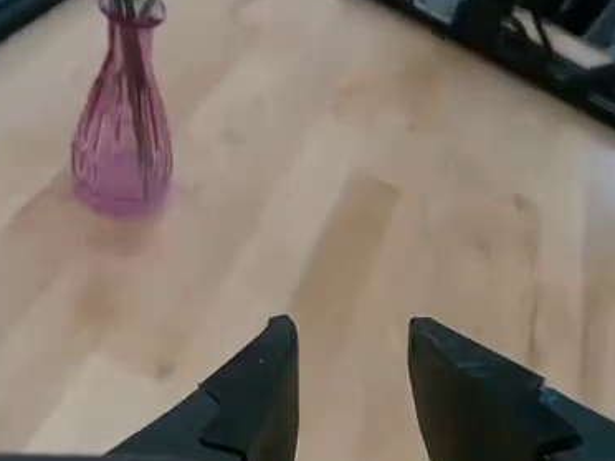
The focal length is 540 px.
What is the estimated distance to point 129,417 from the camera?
29.8cm

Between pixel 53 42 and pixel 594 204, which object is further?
pixel 594 204

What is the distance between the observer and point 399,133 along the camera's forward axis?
20.78 inches

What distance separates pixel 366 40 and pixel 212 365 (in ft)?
1.385

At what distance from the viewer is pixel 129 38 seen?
0.282 meters

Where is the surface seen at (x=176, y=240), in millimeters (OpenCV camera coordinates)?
(-93, 7, 377)

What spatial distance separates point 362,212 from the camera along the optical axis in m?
0.450

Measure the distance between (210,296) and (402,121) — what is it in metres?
0.286

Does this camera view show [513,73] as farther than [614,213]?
Yes

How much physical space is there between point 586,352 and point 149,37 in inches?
15.77

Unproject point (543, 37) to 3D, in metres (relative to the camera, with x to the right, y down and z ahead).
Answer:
(0.289, -0.237, 0.670)

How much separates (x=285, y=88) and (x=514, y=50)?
326 millimetres

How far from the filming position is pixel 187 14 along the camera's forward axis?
534 mm

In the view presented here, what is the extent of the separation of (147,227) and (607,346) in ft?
1.265

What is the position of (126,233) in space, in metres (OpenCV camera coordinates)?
(-0.125, 0.003, 0.368)

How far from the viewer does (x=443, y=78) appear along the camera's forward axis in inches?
24.12

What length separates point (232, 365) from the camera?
82mm

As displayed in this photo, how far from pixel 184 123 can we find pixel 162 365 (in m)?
0.212

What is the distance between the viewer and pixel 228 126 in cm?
46.0

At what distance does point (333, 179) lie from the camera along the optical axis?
462 mm

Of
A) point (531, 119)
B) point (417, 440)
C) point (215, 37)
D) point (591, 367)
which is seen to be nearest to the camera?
point (417, 440)

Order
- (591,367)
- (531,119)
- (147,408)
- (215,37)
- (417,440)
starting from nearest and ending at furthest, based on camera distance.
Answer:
1. (147,408)
2. (417,440)
3. (591,367)
4. (215,37)
5. (531,119)

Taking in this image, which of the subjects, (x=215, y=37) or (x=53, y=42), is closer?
(x=53, y=42)
